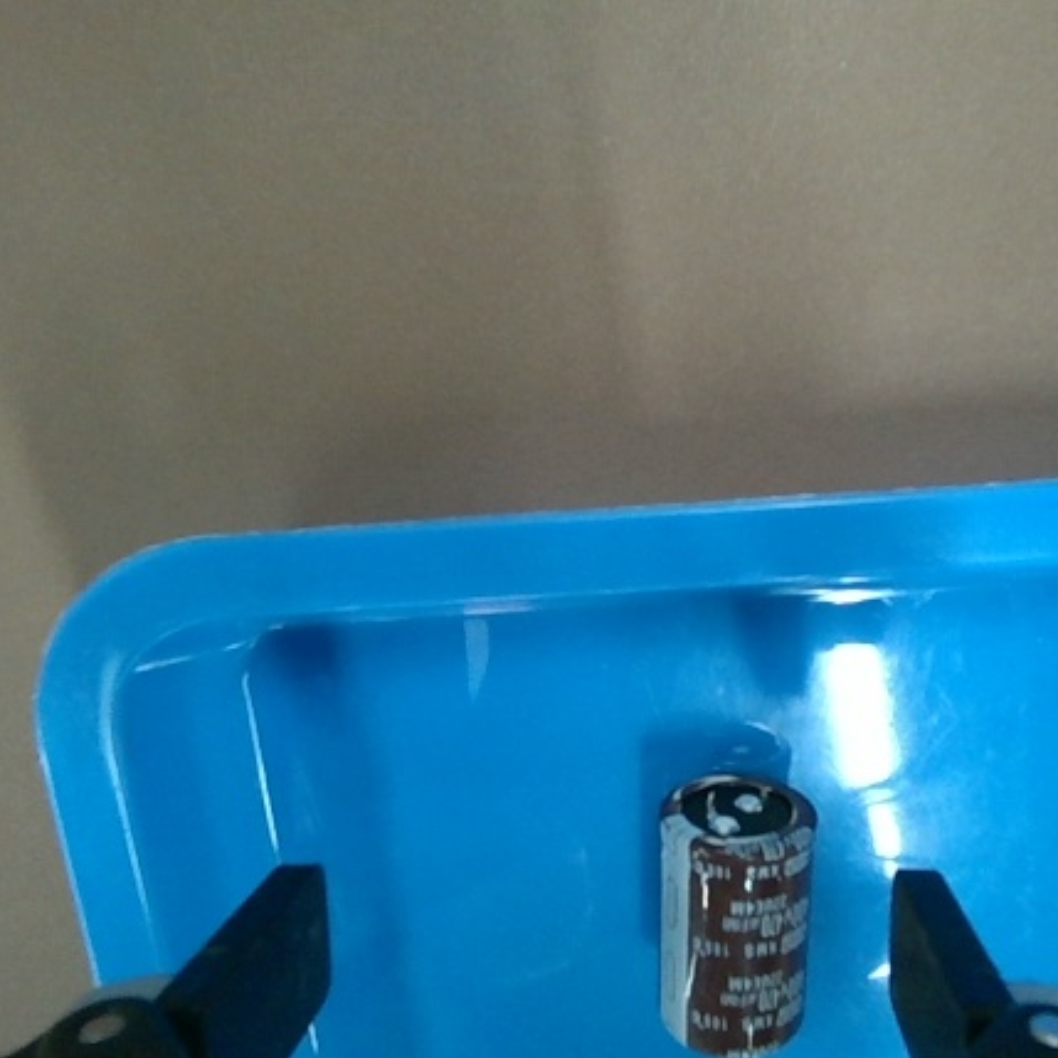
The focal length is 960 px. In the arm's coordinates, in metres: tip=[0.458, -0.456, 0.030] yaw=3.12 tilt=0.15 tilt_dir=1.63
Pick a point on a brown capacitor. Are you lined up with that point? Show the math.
Brown capacitor: pixel (736, 918)
Spot straight below the gripper: (616, 819)
Error right in the image: about 0.022 m
Error up in the image: about -0.005 m
Image right, in the arm's axes = (cos(yaw), sin(yaw)) = (cos(3.12), sin(3.12)) = (-1.000, 0.022)
Image up, in the arm's axes = (-sin(yaw), cos(yaw)) = (-0.022, -1.000)
Move = error right * image right + error up * image up = 0.022 * (-1.000, 0.022) + (-0.005) * (-0.022, -1.000) = (-0.022, 0.005) m
New position = tip + move = (0.458, -0.456) + (-0.022, 0.005) = (0.436, -0.451) m
Distance to move = sqrt((-0.022)^2 + 0.005^2) = 0.023 m
Lined up (within 0.02 m)? 0.023 >= 0.02, so no
